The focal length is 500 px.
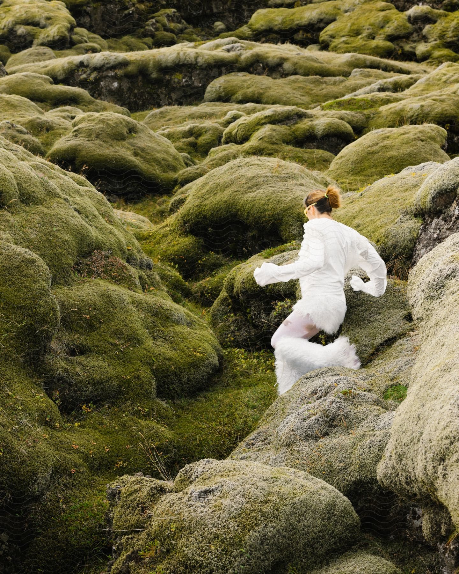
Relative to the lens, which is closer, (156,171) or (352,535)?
(352,535)

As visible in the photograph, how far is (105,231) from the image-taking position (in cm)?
1280

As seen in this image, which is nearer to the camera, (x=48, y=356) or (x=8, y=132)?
(x=48, y=356)

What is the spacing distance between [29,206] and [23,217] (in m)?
0.53

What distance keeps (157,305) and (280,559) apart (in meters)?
7.45

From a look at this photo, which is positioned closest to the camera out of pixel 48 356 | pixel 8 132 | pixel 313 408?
pixel 313 408

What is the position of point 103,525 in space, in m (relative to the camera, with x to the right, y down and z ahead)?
(-1.75, 3.32, 6.97)

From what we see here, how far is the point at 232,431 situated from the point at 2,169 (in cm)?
744

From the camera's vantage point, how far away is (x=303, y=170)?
739 inches

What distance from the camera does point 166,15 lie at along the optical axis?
249 ft

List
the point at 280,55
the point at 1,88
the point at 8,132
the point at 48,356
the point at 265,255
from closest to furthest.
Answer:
the point at 48,356
the point at 265,255
the point at 8,132
the point at 1,88
the point at 280,55

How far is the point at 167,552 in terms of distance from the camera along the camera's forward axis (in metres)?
5.02

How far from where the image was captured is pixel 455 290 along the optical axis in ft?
22.2

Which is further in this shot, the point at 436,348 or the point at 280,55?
the point at 280,55

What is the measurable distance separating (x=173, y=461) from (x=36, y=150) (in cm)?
2051

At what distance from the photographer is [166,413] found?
31.5 feet

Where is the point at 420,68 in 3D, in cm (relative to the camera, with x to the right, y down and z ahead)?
(2039, -2339, 5353)

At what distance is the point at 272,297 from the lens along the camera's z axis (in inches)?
515

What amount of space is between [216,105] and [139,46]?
3177 cm

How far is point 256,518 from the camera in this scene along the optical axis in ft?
16.3

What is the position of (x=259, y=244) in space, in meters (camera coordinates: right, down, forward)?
(1.02, -1.45, 16.97)

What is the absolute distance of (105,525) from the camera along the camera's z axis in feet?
22.3

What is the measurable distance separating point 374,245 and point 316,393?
543cm
